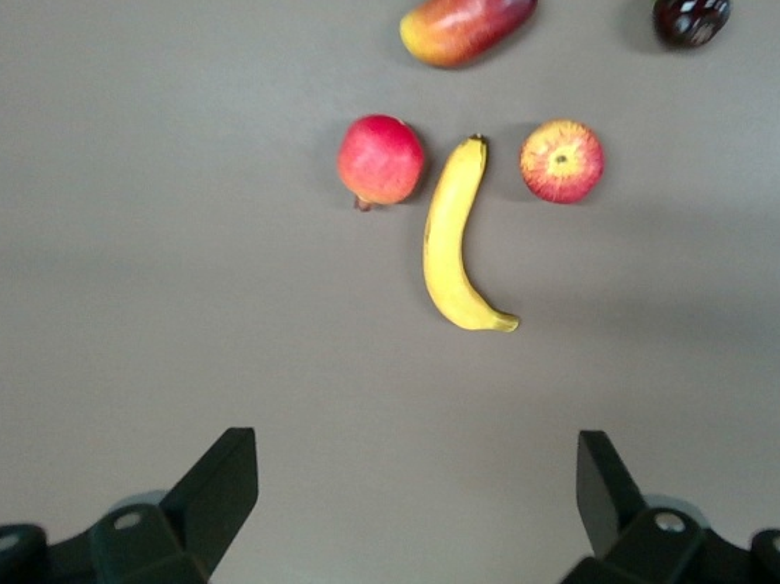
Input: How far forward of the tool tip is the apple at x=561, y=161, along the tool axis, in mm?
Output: 307 millimeters
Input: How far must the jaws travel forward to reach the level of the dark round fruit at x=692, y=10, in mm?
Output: 302 millimeters
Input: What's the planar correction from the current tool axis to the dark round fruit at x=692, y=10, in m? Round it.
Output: 0.21 meters to the right, 0.24 meters up
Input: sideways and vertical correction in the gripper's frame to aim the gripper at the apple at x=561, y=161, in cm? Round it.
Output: 10 centimeters to the right, 11 centimeters up
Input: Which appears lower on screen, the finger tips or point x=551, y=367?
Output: the finger tips
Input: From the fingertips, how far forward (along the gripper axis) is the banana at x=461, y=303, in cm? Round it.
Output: 36 centimeters
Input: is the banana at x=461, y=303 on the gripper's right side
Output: yes
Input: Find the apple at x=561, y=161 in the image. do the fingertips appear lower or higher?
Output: lower
